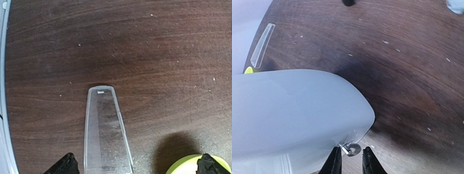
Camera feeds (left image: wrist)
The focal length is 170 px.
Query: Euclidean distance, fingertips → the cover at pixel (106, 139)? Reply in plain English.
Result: Straight-line range from the fingertips to the cover at pixel (106, 139): 16.5cm.
